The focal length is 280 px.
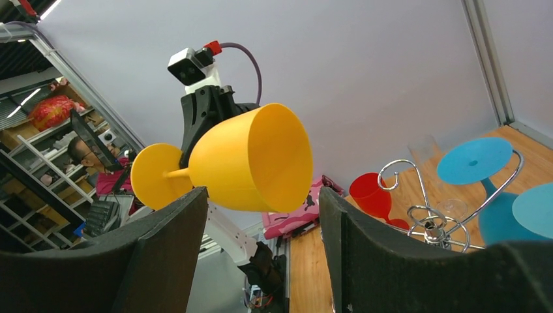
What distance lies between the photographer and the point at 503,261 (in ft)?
0.11

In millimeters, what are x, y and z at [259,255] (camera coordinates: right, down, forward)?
(-35, 256, 714)

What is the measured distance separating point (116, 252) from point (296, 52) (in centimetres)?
77.9

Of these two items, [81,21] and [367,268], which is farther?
[81,21]

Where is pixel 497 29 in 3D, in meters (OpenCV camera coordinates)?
(0.538, -0.301, 0.667)

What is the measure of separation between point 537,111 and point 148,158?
87.4 cm

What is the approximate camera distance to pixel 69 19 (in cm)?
77.1

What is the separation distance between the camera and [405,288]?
0.176ft

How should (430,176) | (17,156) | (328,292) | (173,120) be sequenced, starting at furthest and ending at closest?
1. (17,156)
2. (173,120)
3. (430,176)
4. (328,292)

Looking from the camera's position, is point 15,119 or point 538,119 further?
point 15,119

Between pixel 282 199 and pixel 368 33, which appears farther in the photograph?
pixel 368 33

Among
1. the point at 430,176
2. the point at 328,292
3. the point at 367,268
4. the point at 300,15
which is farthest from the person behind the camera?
the point at 430,176

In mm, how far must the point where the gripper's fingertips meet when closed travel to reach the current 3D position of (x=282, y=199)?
59

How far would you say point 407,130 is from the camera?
0.86 m

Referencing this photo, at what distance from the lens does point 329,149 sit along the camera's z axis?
90.8 cm

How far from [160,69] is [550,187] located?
0.86m

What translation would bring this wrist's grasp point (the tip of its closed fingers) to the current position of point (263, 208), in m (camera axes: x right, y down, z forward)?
(-0.002, 0.019, 0.051)

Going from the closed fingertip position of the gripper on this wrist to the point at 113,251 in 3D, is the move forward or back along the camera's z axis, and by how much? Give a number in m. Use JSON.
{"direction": "back", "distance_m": 0.085}

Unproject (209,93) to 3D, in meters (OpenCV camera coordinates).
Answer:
(-0.084, -0.081, 0.367)

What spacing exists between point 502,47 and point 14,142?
481.5 centimetres

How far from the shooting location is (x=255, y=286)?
815 millimetres

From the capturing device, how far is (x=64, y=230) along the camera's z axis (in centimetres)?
411.9

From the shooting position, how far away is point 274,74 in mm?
806

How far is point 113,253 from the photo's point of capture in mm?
63

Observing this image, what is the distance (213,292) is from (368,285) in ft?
3.18

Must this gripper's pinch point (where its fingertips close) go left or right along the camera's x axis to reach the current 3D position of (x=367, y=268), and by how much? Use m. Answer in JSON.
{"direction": "right", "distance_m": 0.030}

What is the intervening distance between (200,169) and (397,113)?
75.9 cm
